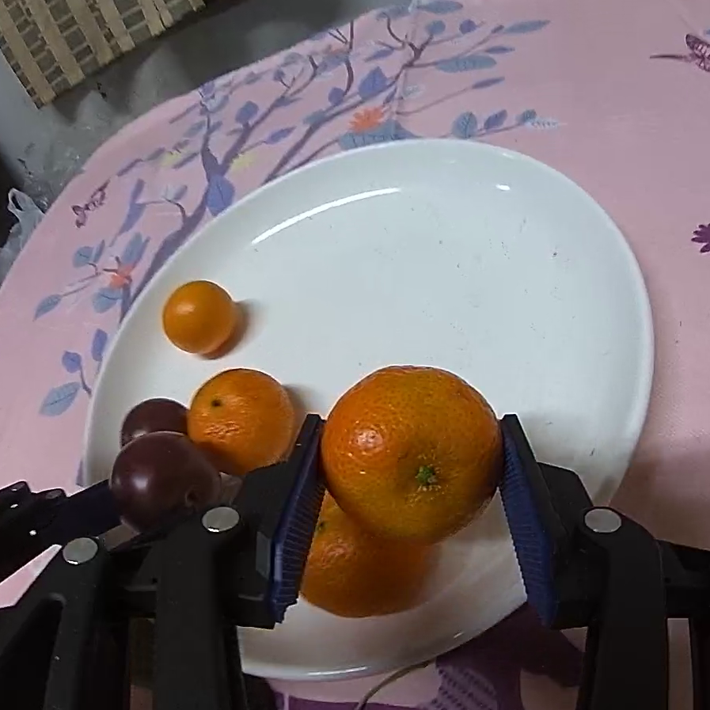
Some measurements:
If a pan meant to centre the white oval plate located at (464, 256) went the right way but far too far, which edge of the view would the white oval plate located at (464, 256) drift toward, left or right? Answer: left
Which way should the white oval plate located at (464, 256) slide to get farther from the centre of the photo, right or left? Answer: right
